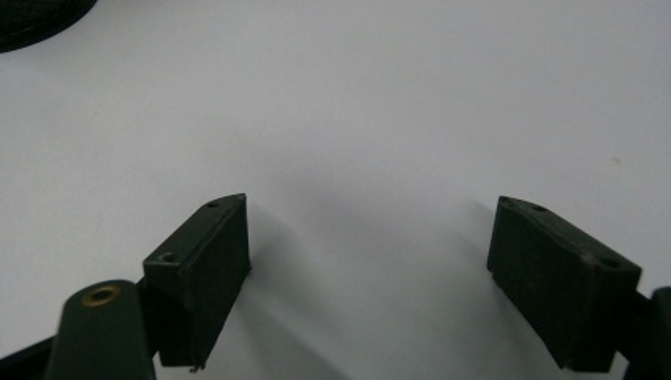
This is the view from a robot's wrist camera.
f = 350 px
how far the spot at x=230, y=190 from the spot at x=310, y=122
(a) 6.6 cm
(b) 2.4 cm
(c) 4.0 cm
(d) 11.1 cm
c
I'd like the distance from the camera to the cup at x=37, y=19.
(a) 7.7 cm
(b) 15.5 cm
b
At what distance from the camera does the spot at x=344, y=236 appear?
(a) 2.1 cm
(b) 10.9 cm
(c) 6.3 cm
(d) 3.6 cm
b
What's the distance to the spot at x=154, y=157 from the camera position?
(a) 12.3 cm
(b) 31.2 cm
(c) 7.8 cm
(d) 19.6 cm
a
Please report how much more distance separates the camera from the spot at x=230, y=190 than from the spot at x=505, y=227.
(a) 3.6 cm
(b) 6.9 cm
a
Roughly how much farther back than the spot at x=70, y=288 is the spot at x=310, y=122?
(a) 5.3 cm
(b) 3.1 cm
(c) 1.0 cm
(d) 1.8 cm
b
